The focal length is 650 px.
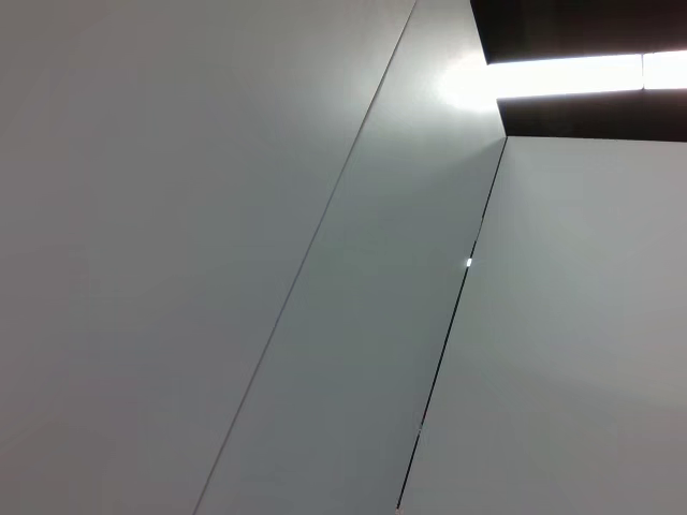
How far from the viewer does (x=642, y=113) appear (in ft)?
7.383

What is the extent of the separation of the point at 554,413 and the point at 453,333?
0.180 meters

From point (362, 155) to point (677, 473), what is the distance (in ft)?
1.730

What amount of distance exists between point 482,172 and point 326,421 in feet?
1.675

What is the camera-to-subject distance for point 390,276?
77.6 centimetres

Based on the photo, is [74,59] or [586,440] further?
[586,440]

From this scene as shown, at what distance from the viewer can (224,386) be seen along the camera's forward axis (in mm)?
536

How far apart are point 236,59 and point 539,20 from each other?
6.719ft

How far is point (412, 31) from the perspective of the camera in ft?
2.496

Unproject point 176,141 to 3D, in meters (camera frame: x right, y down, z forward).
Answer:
(-0.112, -0.084, 0.461)

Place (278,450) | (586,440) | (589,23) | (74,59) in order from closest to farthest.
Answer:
(74,59) → (278,450) → (586,440) → (589,23)

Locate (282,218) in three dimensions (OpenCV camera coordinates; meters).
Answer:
(-0.047, -0.037, 0.578)

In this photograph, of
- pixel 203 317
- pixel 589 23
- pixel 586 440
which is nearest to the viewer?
pixel 203 317

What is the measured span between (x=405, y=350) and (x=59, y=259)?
52.3 cm

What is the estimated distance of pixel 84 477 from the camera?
42.5 centimetres

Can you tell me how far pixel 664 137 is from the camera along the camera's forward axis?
224.3cm

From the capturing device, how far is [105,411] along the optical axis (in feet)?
1.424

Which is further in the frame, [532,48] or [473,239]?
[532,48]

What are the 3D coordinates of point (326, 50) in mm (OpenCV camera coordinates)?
(-9, -195, 611)

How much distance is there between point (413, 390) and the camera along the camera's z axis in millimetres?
872

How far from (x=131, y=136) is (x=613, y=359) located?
69.3cm

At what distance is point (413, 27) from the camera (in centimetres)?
76.3
